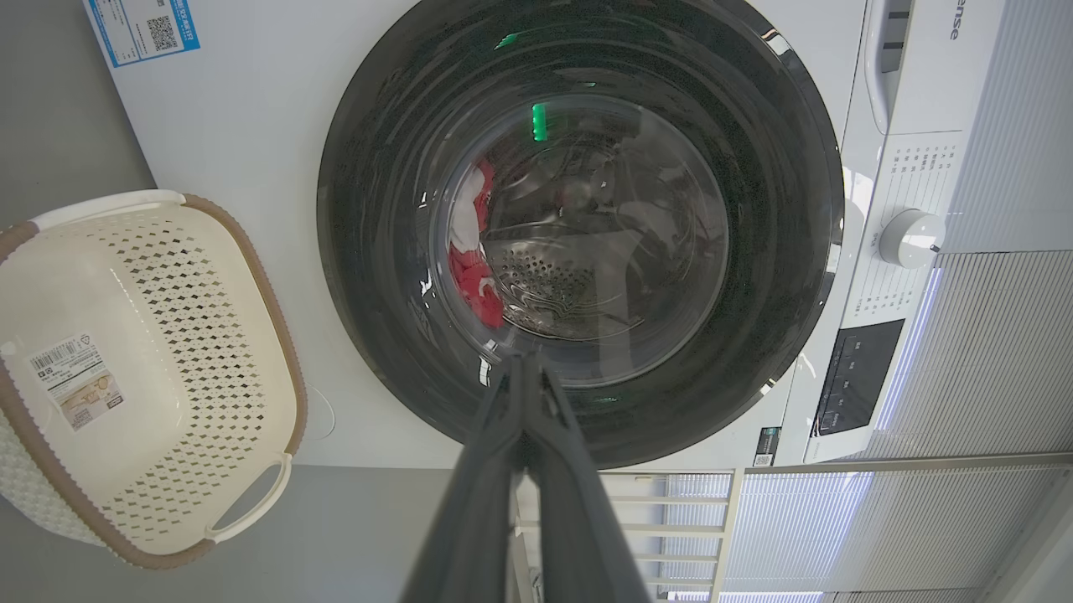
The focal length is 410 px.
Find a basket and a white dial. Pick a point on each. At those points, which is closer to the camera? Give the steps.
Basket: pixel (154, 394), depth ≈ 40.3 cm
White dial: pixel (914, 233), depth ≈ 35.1 cm
Comparison: 35.1 < 40.3
Closer to the camera: white dial
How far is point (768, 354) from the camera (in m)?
0.378
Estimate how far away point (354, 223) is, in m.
0.357
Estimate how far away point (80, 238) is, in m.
0.328
